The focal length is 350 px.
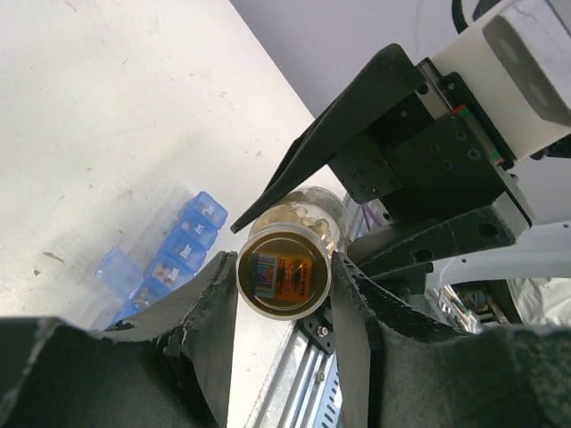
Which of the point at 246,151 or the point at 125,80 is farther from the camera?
the point at 246,151

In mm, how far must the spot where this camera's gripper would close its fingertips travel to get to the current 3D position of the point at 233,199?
289

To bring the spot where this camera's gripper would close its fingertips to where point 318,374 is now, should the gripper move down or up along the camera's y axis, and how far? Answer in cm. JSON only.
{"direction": "down", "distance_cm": 2.0}

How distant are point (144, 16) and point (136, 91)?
118mm

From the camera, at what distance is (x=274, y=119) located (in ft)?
1.798

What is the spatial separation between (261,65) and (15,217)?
17.14 inches

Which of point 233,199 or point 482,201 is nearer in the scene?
point 482,201

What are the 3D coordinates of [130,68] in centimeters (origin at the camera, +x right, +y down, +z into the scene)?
(-17.1, -16.4, 38.2)

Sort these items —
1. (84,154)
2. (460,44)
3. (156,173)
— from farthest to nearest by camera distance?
(156,173) > (84,154) > (460,44)

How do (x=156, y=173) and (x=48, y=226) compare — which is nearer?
(x=48, y=226)

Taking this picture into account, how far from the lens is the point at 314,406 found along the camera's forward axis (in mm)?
409

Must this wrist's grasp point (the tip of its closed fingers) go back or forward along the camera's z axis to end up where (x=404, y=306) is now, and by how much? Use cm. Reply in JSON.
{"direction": "back", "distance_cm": 6.5}

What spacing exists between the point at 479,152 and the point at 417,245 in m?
0.051

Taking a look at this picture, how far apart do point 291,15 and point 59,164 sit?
1.543ft

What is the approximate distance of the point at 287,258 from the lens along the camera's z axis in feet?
0.463

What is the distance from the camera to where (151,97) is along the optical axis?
38.8 centimetres

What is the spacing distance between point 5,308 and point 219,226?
186 millimetres

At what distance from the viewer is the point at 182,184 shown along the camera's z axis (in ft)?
1.246

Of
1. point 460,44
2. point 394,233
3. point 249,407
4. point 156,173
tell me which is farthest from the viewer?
point 156,173

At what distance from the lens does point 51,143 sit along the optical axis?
295mm

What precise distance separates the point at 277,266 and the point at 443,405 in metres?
0.113

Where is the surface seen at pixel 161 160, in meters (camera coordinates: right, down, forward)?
(-0.132, -0.061, 0.370)

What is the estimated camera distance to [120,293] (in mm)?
272

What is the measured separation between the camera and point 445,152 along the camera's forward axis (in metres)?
0.158

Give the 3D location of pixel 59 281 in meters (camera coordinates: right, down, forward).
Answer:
(-0.174, 0.049, 0.266)

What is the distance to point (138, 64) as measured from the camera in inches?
15.40

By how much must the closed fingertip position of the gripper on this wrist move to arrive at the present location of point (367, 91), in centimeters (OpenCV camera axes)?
(3.5, -7.3, 0.2)
